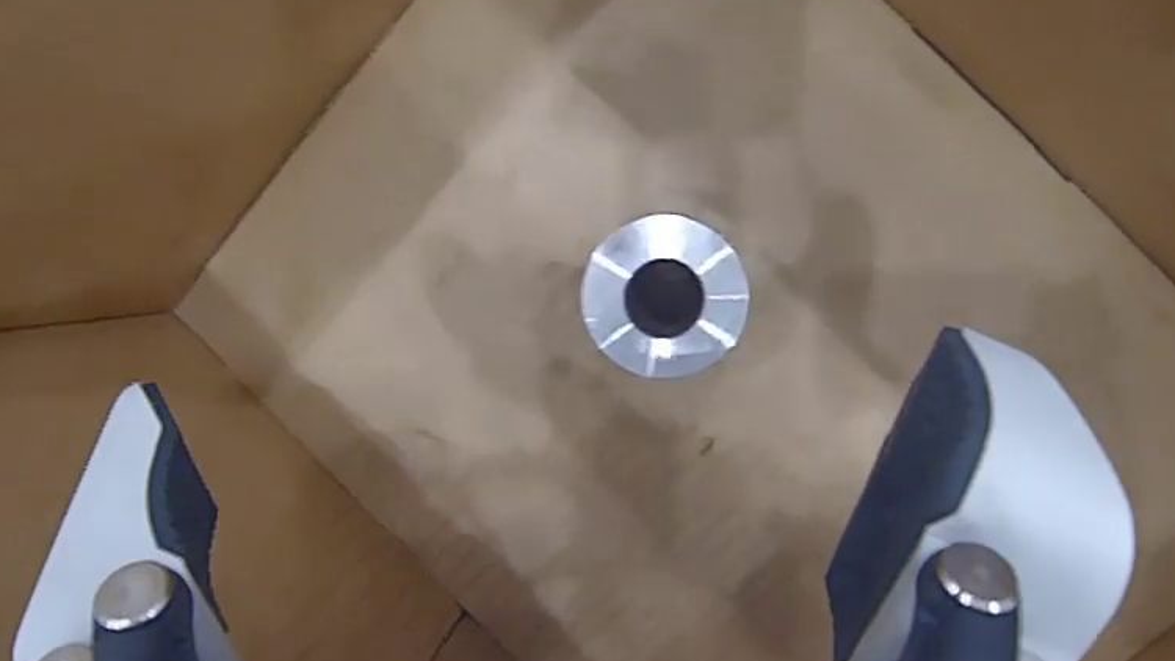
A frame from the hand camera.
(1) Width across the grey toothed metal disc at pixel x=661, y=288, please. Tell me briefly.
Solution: Close to 3.8 centimeters.
